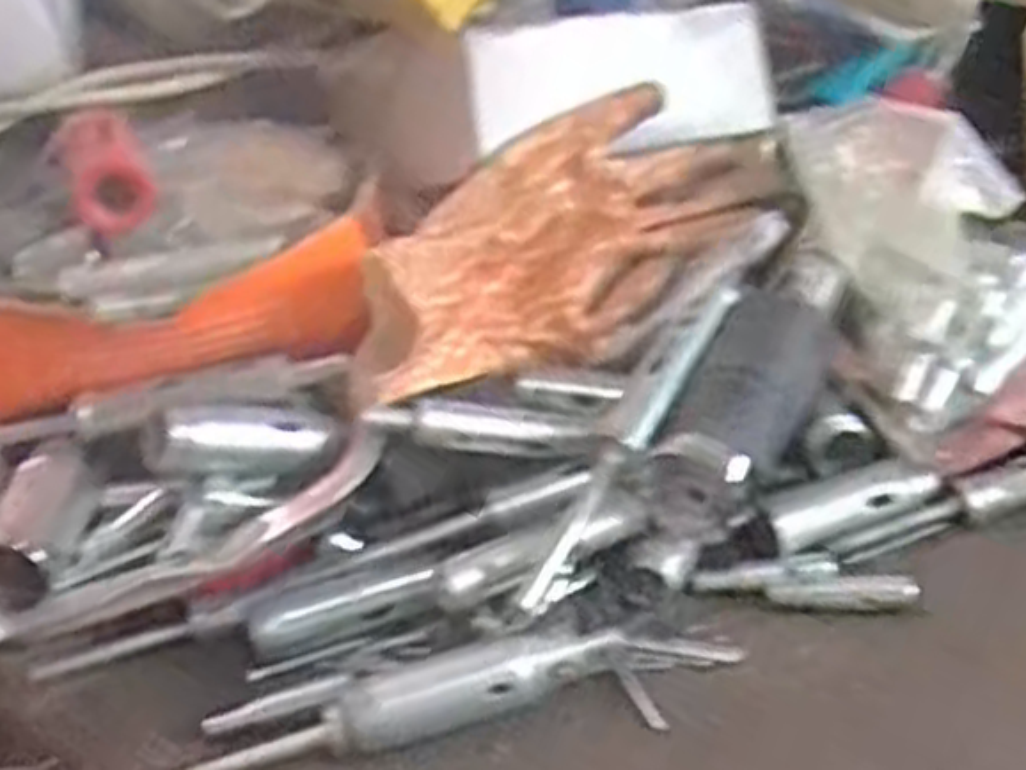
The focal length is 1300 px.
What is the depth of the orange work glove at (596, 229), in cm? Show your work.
Edges: (355, 410), (732, 139)
Actual size ≈ 19.3 cm
Size in the image = √((732 - 355)² + (410 - 139)²) = 464 px
Depth = focal length · actual size / size in the image = 1300 · 19.3 / 464 = 54.1 cm
